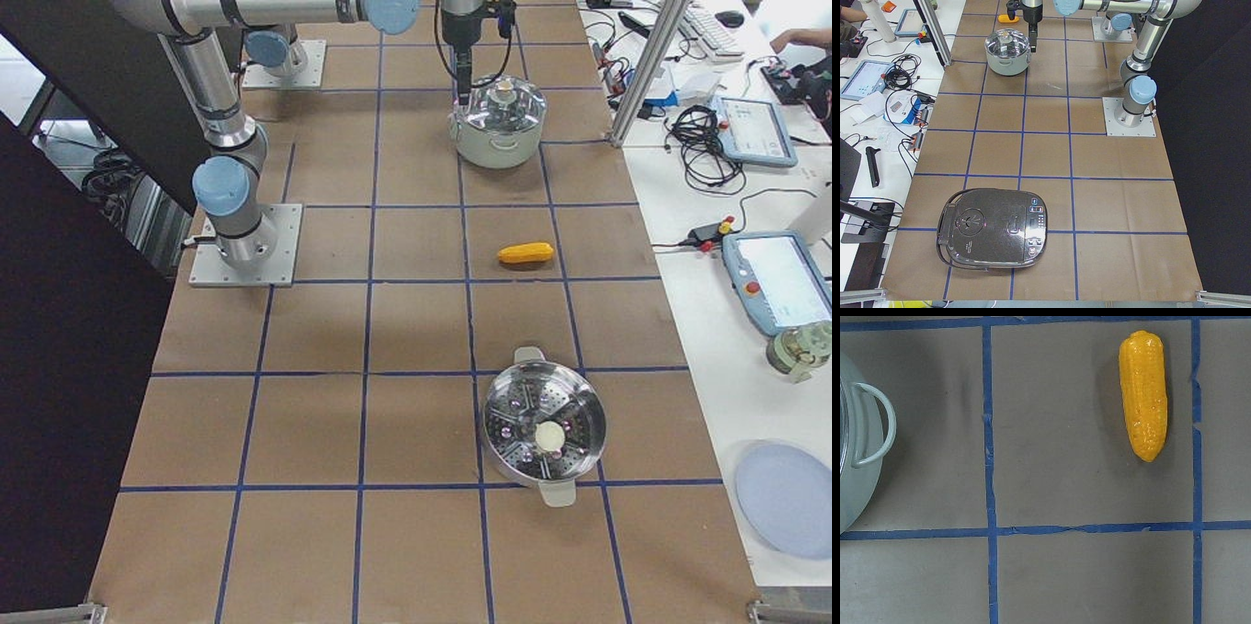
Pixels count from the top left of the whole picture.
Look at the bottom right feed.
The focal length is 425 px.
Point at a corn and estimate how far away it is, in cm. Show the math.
Pixel: (1144, 394)
Opposite edges: (1139, 331), (1150, 461)
Apparent span = √((1150 − 1139)² + (461 − 331)²) = 130 px
Physical span ≈ 13.8 cm
Distance from the camera = focal length × physical span / apparent span = 425 × 13.8 / 130 = 45.1 cm
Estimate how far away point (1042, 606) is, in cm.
49.4
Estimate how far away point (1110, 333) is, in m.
0.478
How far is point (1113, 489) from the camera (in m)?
0.487
